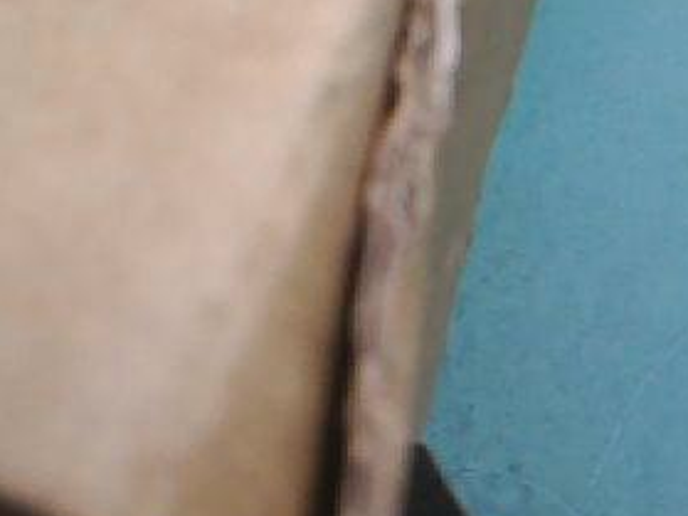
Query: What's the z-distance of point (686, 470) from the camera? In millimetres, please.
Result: 248
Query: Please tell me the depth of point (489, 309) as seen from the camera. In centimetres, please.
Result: 26.7
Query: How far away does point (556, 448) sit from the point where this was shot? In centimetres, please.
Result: 25.1
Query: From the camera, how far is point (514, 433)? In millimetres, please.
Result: 252
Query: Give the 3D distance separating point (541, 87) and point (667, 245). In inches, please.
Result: 2.0
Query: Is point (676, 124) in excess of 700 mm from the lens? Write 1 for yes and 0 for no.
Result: 0
